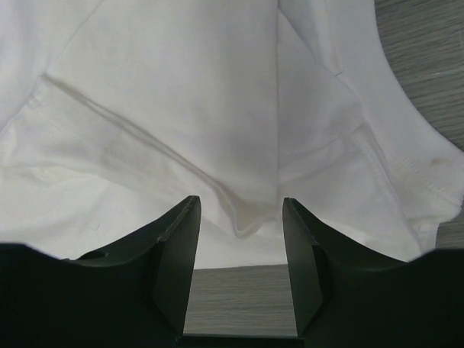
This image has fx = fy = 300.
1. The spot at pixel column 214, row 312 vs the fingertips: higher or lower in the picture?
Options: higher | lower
lower
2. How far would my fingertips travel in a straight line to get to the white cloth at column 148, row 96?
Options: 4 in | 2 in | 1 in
4 in
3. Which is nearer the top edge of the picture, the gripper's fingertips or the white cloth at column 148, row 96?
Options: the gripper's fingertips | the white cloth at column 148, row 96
the white cloth at column 148, row 96
